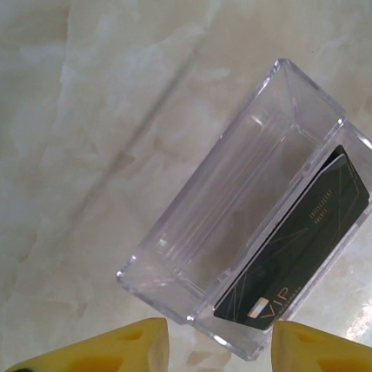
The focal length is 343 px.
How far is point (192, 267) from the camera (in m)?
0.189
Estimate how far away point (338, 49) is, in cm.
18.2
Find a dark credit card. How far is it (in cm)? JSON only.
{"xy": [297, 248], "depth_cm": 15.3}
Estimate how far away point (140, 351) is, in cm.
7.1
